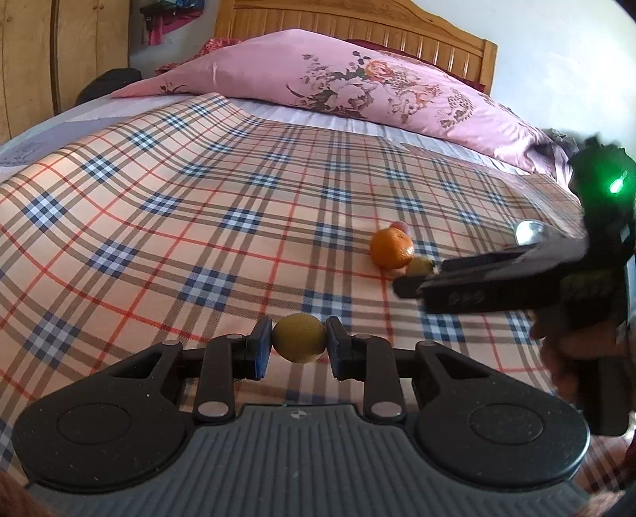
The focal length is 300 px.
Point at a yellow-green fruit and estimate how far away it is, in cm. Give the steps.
Pixel: (299, 337)
Endpoints: (299, 313), (299, 364)
Size in pixels = 364 - 313 = 51 px
Real size ≈ 2.4 cm
Depth = focal length × real size / size in pixels = 300 × 2.4 / 51 = 14.1 cm
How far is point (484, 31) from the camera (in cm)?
133.2
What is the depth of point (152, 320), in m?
0.197
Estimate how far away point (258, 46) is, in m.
0.707
